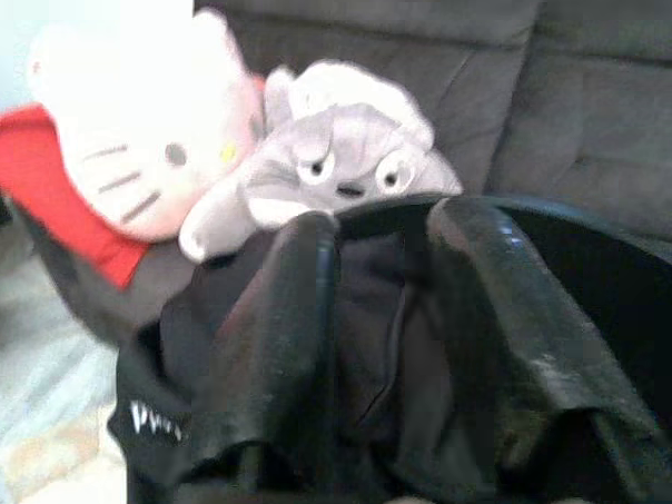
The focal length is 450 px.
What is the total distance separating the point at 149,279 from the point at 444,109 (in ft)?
2.11

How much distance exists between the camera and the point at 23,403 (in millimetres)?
990

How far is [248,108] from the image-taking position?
81.3cm

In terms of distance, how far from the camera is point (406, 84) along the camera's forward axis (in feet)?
2.98

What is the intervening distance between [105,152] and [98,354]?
2.150 ft

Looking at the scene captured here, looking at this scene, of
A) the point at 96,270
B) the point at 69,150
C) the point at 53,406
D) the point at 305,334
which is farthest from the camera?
the point at 53,406

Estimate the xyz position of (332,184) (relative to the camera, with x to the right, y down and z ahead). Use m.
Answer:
(-0.006, -0.102, 0.670)

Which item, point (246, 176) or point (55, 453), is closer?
point (246, 176)

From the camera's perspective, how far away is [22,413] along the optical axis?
972 millimetres

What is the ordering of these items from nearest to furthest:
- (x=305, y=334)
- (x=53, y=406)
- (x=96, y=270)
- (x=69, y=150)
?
(x=305, y=334), (x=69, y=150), (x=96, y=270), (x=53, y=406)

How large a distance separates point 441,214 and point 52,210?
2.559 ft

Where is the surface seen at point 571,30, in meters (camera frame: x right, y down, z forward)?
(0.434, -0.408, 0.818)

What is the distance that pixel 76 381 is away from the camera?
3.414 feet

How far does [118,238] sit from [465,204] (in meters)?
0.75

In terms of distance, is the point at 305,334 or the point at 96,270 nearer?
the point at 305,334

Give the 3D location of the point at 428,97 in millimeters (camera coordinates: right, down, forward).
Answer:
(188, -313, 901)

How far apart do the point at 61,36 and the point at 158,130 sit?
0.19 metres

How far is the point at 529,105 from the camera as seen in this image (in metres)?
0.85

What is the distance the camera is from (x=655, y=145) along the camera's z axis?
76.2cm

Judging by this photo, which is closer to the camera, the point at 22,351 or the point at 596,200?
the point at 596,200

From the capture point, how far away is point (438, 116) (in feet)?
2.96

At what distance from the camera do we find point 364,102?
2.274ft

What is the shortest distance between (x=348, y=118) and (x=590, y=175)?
1.532 feet
